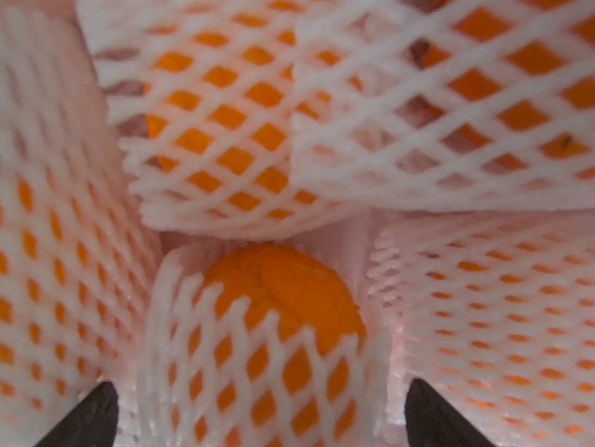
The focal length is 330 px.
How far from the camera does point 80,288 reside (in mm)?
73

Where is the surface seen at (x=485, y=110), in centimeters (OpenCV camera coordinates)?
(3.3, -1.9, 6.1)

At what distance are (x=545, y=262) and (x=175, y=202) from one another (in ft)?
0.333

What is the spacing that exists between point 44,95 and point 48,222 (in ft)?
0.080

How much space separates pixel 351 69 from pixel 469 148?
0.088ft

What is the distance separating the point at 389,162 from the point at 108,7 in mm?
62

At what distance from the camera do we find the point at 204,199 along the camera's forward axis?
73 mm

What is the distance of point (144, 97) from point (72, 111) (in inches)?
0.73

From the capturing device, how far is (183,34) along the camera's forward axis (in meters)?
0.061

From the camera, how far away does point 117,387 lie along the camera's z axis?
0.297ft

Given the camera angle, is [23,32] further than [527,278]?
No

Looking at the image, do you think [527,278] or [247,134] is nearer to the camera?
[247,134]

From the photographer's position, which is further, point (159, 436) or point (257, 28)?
point (159, 436)

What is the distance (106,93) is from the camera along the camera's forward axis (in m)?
0.061

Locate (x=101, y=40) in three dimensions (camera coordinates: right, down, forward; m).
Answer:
(-0.038, -0.033, 0.057)

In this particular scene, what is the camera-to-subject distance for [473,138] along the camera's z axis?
65mm

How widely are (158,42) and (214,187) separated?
2.9cm

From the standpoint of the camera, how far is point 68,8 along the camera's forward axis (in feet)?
0.200

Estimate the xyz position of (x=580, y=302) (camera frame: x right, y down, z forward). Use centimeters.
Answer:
(7.7, 2.0, 10.1)

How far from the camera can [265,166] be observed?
0.071 metres

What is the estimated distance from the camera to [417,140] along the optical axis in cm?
6.3
